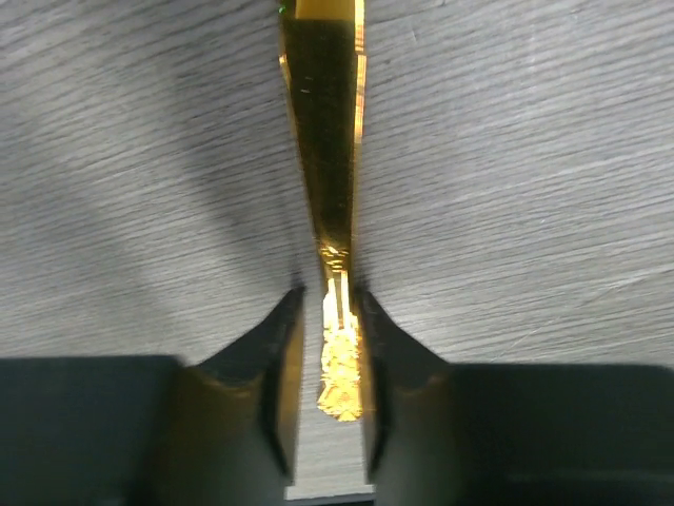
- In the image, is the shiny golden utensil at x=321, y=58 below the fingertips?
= No.
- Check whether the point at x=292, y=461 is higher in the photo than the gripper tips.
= No.
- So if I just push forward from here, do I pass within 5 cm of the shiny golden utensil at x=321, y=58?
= No.
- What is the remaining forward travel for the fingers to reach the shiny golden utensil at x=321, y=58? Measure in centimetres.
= 1.7
